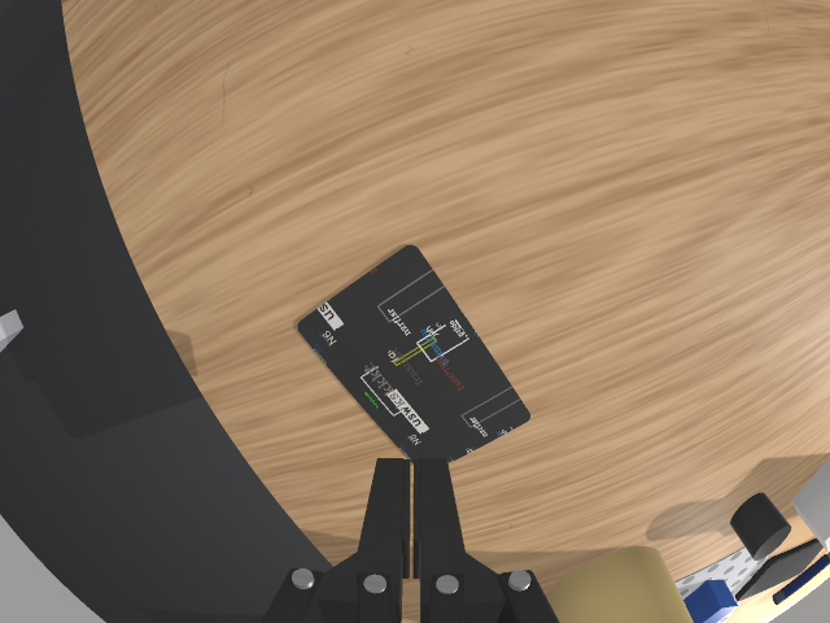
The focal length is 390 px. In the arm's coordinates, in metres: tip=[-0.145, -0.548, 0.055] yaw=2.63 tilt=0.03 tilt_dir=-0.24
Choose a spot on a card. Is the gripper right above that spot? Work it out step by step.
Card: at (414, 361)
Where the gripper would land: (415, 408)
Offset right in the picture: about -0.001 m
Offset up in the picture: about 0.021 m
Picture right, in the arm's axes = (cos(yaw), sin(yaw)) = (cos(2.63), sin(2.63)) = (-0.872, 0.490)
Picture up, in the arm's axes = (-sin(yaw), cos(yaw)) = (-0.490, -0.872)
Move = offset right * picture right + offset up * picture up = -0.001 * (-0.872, 0.490) + 0.021 * (-0.490, -0.872) = (-0.009, -0.019) m
Target = tip + move = (-0.145, -0.548) + (-0.009, -0.019) = (-0.154, -0.567) m
Length of the move = sqrt((-0.009)^2 + (-0.019)^2) = 0.021 m
Lined up (within 0.02 m)? 0.021 >= 0.02, so no
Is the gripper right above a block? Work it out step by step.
Block: at (710, 602)
Where the gripper would land: (415, 408)
Offset right in the picture: about 0.246 m
Offset up in the picture: about -0.201 m
Picture right, in the arm's axes = (cos(yaw), sin(yaw)) = (cos(2.63), sin(2.63)) = (-0.872, 0.490)
Picture up, in the arm's axes = (-sin(yaw), cos(yaw)) = (-0.490, -0.872)
Move = offset right * picture right + offset up * picture up = 0.246 * (-0.872, 0.490) + (-0.201) * (-0.490, -0.872) = (-0.116, 0.296) m
Target = tip + move = (-0.145, -0.548) + (-0.116, 0.296) = (-0.261, -0.252) m
Length of the move = sqrt((-0.116)^2 + 0.296^2) = 0.318 m
Lined up (within 0.02 m)? 0.318 >= 0.02, so no
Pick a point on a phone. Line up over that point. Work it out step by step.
Phone: at (773, 566)
Where the gripper would land: (415, 408)
Offset right in the picture: about 0.350 m
Offset up in the picture: about -0.211 m
Picture right, in the arm's axes = (cos(yaw), sin(yaw)) = (cos(2.63), sin(2.63)) = (-0.872, 0.490)
Picture up, in the arm's axes = (-sin(yaw), cos(yaw)) = (-0.490, -0.872)
Move = offset right * picture right + offset up * picture up = 0.350 * (-0.872, 0.490) + (-0.211) * (-0.490, -0.872) = (-0.202, 0.355) m
Target = tip + move = (-0.145, -0.548) + (-0.202, 0.355) = (-0.347, -0.193) m
Length of the move = sqrt((-0.202)^2 + 0.355^2) = 0.408 m
Already lined up (within 0.02 m)? 0.408 >= 0.02, so no
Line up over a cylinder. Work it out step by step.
Cylinder: at (760, 526)
Where the gripper would land: (415, 408)
Offset right in the picture: about 0.225 m
Offset up in the picture: about -0.094 m
Picture right, in the arm's axes = (cos(yaw), sin(yaw)) = (cos(2.63), sin(2.63)) = (-0.872, 0.490)
Picture up, in the arm's axes = (-sin(yaw), cos(yaw)) = (-0.490, -0.872)
Move = offset right * picture right + offset up * picture up = 0.225 * (-0.872, 0.490) + (-0.094) * (-0.490, -0.872) = (-0.150, 0.192) m
Target = tip + move = (-0.145, -0.548) + (-0.150, 0.192) = (-0.295, -0.356) m
Length of the move = sqrt((-0.150)^2 + 0.192^2) = 0.244 m
Already lined up (within 0.02 m)? 0.244 >= 0.02, so no
